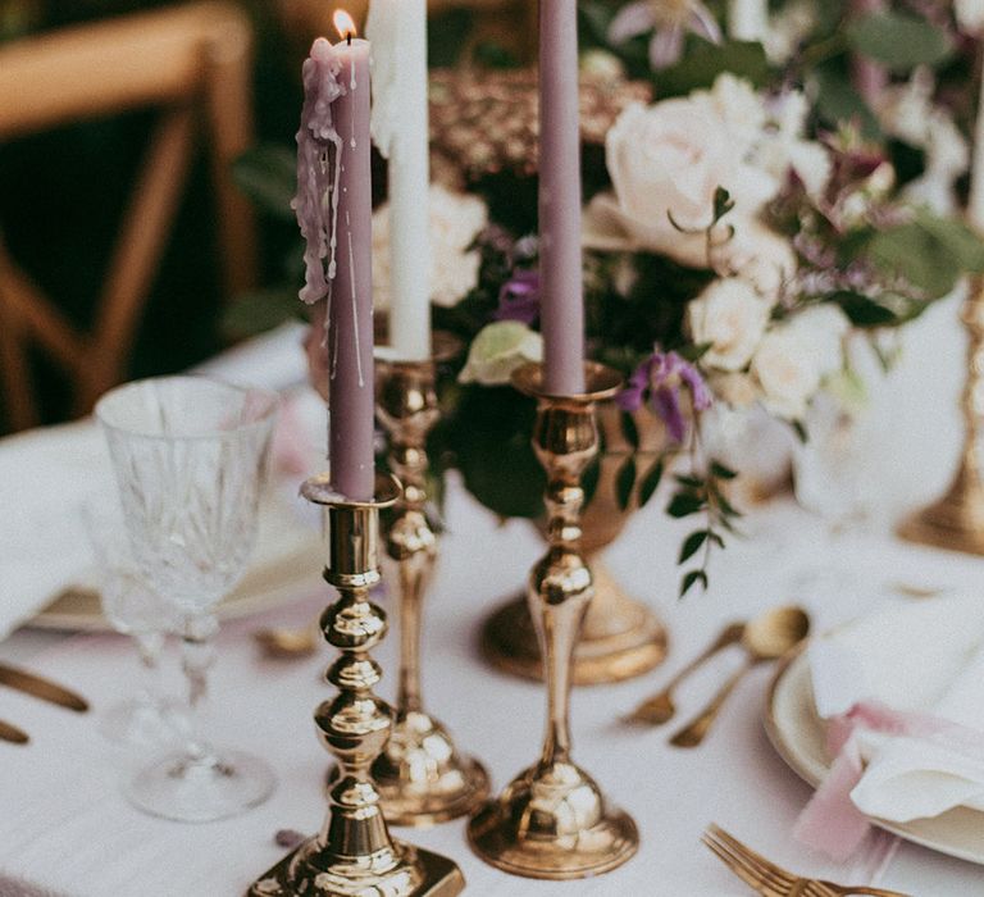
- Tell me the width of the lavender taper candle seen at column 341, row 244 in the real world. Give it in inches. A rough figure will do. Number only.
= 1
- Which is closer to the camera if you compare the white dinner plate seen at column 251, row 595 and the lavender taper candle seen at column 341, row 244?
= lavender taper candle
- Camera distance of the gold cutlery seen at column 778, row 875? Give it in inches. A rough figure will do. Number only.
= 39
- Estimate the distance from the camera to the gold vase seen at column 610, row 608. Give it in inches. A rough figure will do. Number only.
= 48
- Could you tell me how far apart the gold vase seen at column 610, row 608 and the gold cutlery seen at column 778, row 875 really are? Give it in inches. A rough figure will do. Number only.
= 10
